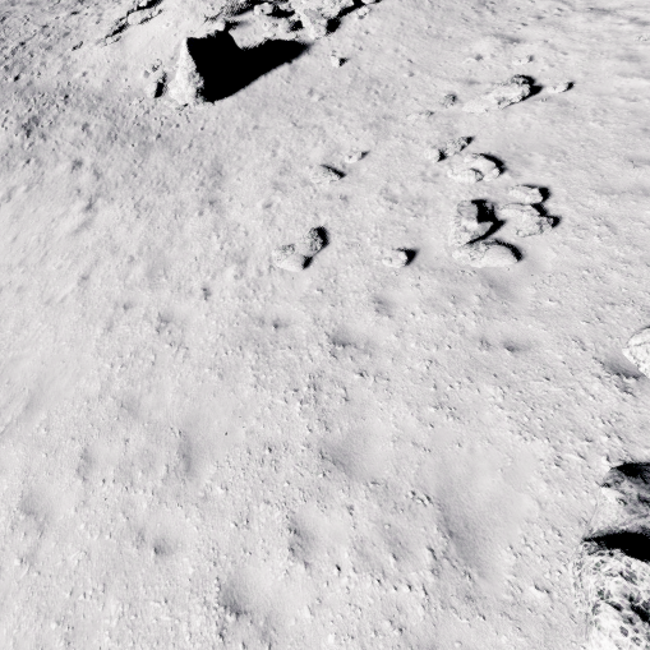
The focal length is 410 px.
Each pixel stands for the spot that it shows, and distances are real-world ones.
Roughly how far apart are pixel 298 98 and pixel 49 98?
1364 cm

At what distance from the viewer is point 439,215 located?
8903 millimetres

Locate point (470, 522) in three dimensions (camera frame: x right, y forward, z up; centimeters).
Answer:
(178, 516, -241)

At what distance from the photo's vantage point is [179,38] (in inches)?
772

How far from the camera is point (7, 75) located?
70.8ft

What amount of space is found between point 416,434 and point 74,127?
19859 millimetres

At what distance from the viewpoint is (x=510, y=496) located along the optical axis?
5.23 m

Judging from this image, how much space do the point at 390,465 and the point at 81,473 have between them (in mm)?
5321

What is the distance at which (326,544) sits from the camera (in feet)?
17.9

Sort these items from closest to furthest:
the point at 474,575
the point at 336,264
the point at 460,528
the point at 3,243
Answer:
the point at 474,575, the point at 460,528, the point at 336,264, the point at 3,243

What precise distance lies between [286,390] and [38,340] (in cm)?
684

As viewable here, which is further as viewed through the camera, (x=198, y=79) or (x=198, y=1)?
(x=198, y=1)

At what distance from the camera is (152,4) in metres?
23.2

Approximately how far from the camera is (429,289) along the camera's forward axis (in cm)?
770

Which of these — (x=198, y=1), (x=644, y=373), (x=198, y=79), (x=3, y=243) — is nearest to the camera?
(x=644, y=373)

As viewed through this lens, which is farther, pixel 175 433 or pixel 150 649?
pixel 175 433

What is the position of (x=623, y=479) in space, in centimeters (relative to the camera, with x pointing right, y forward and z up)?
(340, 483, -175)

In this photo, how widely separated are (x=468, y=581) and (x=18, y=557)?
261 inches

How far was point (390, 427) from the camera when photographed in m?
6.22

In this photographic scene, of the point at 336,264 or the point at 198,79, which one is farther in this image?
the point at 198,79

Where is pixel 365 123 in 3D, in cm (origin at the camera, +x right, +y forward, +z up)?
(128, 1261, 637)

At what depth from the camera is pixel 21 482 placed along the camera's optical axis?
7298 millimetres

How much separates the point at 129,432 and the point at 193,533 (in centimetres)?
241
